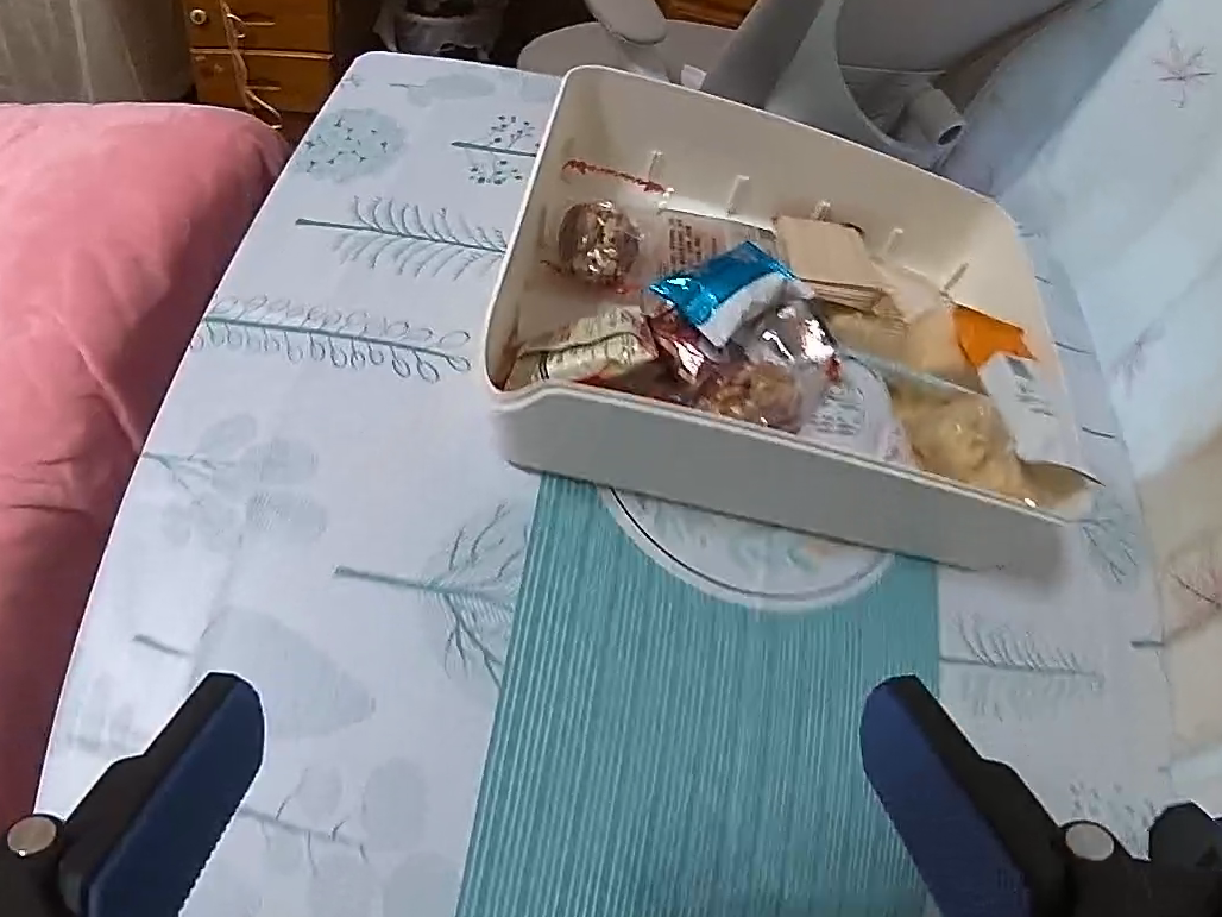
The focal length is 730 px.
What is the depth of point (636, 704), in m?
0.312
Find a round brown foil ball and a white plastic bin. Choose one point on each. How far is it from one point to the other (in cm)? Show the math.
Round brown foil ball: pixel (600, 242), depth ≈ 40.5 cm
White plastic bin: pixel (748, 490), depth ≈ 33.9 cm
Offset across the image ≈ 15.5 cm
Depth offset = 40.5 - 33.9 = 6.6 cm
Distance = sqrt(offset across the image^2 + depth offset^2) = sqrt(15.5^2 + 6.6^2) = 16.8 cm
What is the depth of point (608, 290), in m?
0.415
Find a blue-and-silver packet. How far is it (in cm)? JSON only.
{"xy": [719, 290], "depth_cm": 33.5}
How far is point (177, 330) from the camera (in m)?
0.618
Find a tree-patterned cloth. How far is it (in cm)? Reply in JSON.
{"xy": [346, 432], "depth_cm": 35.3}
